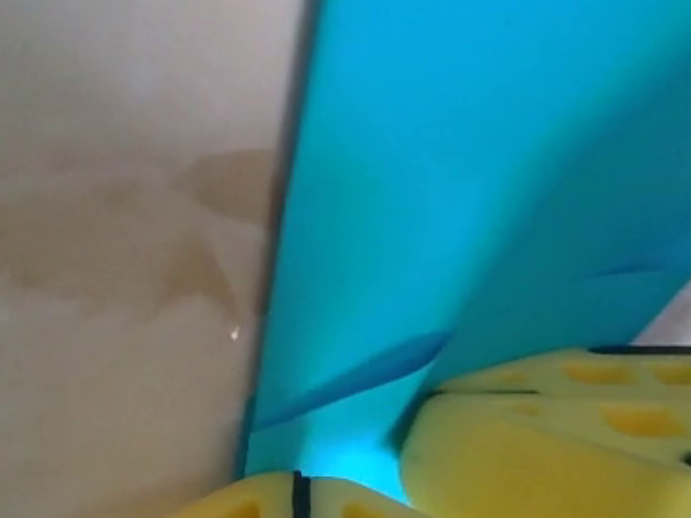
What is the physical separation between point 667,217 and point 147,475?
0.10 meters

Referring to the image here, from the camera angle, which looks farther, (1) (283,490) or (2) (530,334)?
(2) (530,334)

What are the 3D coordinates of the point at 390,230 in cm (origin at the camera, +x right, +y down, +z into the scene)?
(0.5, -0.3, 8.9)

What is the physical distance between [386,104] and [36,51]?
1.46 inches

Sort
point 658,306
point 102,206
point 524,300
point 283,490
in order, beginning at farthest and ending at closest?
point 658,306, point 524,300, point 283,490, point 102,206

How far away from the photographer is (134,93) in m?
0.06

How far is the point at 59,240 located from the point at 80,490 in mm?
30

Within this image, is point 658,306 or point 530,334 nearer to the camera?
point 530,334

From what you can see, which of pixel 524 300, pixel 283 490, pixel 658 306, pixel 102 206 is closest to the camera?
pixel 102 206

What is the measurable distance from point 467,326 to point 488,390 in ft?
0.03

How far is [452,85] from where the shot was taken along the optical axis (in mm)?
84

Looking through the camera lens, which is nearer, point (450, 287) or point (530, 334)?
point (450, 287)

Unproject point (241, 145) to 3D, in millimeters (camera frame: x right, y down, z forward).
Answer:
(-10, -11, 70)

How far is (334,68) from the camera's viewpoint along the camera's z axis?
72 mm

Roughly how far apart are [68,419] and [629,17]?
0.09m

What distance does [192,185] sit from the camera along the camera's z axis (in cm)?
6.8

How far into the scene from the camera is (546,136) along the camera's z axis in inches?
3.97

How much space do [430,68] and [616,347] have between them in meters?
0.07

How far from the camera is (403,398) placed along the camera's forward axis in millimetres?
107

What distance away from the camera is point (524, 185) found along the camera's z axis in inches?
4.03

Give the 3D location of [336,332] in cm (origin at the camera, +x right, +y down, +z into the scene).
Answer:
(-0.1, 0.9, 9.1)

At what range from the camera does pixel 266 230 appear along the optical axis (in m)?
0.08

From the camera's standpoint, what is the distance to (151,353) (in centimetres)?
7.5
